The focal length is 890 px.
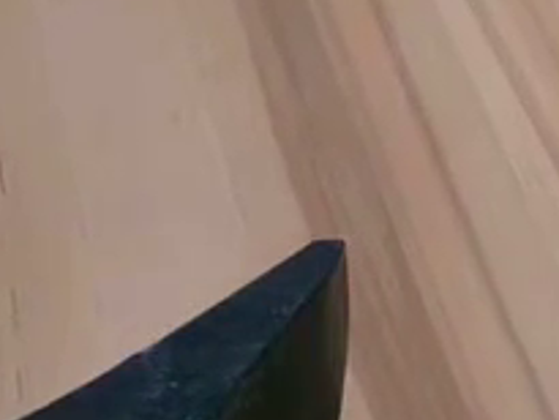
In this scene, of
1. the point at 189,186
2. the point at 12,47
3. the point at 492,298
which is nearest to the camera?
the point at 492,298

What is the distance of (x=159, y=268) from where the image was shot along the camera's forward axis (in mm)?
306

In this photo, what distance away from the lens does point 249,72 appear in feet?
1.084

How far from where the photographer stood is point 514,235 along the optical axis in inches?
11.51

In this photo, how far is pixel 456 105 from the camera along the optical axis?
12.34 inches

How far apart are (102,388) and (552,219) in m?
0.243

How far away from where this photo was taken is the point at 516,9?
326mm

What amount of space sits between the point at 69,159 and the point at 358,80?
0.103 meters

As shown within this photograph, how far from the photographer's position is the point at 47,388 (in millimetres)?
297

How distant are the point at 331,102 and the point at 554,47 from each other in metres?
0.087

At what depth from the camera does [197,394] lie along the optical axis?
71mm

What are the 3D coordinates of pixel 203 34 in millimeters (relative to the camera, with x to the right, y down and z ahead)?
(-27, -66, 339)

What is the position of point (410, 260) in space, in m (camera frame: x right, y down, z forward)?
(0.044, 0.017, 0.295)

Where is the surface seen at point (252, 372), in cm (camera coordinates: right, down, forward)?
(-0.2, 1.3, 7.5)

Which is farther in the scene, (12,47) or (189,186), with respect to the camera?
(12,47)

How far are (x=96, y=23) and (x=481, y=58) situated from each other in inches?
5.68

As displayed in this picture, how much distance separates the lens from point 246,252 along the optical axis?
304 millimetres

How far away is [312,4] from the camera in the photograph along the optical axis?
33.9 cm

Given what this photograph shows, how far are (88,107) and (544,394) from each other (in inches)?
7.33

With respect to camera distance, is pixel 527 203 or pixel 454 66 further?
pixel 454 66

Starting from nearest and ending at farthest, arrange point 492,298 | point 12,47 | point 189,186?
point 492,298 → point 189,186 → point 12,47
